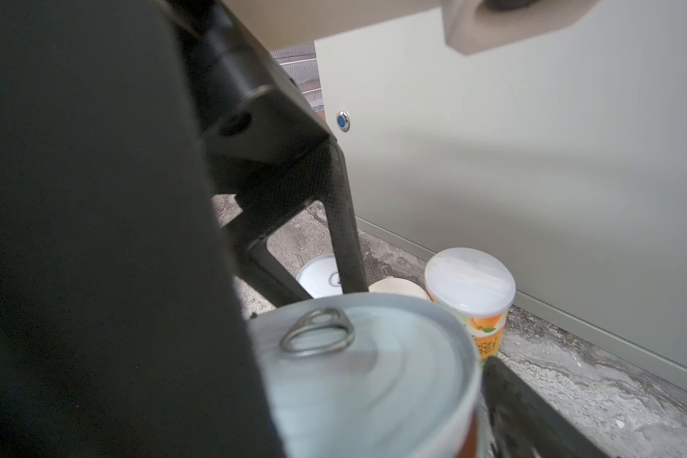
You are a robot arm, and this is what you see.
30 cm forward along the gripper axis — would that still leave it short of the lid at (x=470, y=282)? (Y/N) N.
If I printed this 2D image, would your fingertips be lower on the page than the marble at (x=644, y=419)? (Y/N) N.
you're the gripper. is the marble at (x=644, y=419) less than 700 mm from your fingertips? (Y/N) Y.
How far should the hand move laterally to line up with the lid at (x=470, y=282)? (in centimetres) Lining my fingers up with the lid at (x=470, y=282) takes a sideways move of 10.4 cm right.
